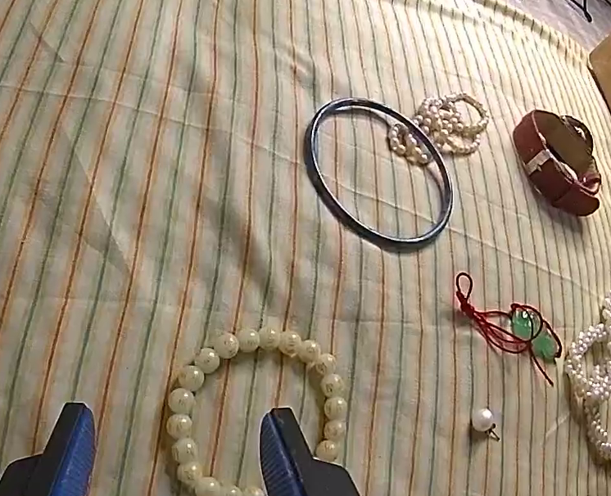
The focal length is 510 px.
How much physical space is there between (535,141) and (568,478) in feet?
0.548

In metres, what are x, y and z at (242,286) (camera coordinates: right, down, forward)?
(-0.021, 0.013, 0.168)

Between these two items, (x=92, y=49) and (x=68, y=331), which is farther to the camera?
(x=92, y=49)

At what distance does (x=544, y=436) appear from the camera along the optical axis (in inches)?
7.87

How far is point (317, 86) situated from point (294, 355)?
12.1cm

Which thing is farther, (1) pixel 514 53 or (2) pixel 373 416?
(1) pixel 514 53

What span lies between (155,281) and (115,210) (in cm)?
2.8

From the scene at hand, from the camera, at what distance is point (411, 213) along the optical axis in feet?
0.694

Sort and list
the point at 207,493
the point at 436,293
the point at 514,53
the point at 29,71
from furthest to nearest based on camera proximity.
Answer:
the point at 514,53, the point at 436,293, the point at 29,71, the point at 207,493

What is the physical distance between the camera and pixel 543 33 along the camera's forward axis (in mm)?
343

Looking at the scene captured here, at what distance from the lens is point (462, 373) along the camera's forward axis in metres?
0.193

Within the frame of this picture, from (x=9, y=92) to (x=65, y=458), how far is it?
0.145 metres

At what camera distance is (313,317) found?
0.175 metres

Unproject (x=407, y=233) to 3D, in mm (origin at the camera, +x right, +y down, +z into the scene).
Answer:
(42, -6, 206)

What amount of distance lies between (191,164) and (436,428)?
0.438ft

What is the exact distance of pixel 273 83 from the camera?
0.689 ft

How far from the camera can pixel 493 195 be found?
240mm

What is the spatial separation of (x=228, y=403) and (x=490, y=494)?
0.116 metres

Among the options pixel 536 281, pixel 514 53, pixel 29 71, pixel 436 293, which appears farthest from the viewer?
pixel 514 53

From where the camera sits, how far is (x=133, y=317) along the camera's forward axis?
14.9 cm

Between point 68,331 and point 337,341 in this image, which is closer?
point 68,331

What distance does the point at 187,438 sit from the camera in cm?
14.0

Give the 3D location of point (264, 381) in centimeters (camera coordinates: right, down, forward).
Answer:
(-1.3, 4.3, 15.9)
